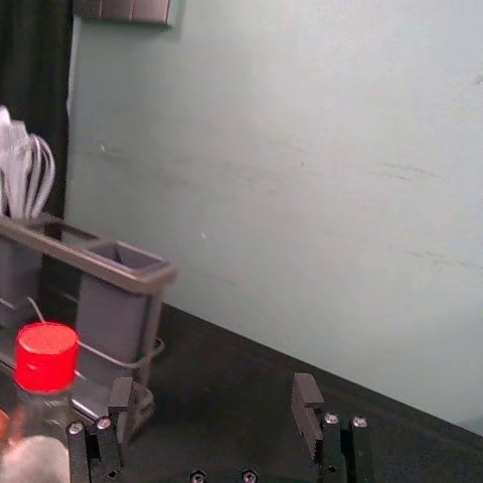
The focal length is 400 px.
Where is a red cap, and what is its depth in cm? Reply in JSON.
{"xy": [47, 344], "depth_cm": 18.6}
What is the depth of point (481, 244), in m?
0.676
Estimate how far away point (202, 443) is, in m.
0.379
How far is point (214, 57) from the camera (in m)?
0.825
